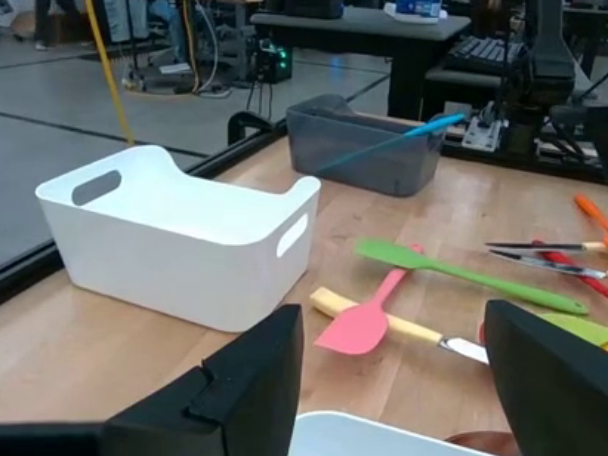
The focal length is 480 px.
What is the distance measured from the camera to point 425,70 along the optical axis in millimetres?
978

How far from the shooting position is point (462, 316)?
1.216ft

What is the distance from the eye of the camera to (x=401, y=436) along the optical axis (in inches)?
7.12

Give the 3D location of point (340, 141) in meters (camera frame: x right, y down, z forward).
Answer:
(0.046, -0.104, 0.579)

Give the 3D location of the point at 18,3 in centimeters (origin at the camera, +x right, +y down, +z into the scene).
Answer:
(-266.7, -210.5, 473.3)

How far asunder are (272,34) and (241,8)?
120.31 inches

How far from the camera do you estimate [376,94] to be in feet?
11.958

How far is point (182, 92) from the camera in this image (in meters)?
3.971

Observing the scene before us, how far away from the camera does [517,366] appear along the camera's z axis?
0.085 metres

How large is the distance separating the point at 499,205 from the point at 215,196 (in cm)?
33.6

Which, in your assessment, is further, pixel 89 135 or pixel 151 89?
pixel 151 89

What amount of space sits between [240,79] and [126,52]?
1.204 meters

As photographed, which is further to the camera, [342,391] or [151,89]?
[151,89]

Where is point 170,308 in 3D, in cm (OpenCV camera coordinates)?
(-9.5, 5.8, 35.3)

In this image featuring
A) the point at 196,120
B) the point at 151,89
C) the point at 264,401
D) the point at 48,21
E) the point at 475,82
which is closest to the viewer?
the point at 264,401

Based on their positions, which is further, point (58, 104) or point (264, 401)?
point (58, 104)

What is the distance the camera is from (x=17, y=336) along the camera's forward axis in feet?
1.127

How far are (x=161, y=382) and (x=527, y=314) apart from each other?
0.267 meters

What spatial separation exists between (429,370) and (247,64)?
12.589 ft

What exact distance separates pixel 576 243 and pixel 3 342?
514 millimetres

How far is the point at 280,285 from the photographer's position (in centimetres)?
37.9

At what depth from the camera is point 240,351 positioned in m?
0.080

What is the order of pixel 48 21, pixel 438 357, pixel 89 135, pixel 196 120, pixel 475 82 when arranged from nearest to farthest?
1. pixel 438 357
2. pixel 475 82
3. pixel 89 135
4. pixel 196 120
5. pixel 48 21
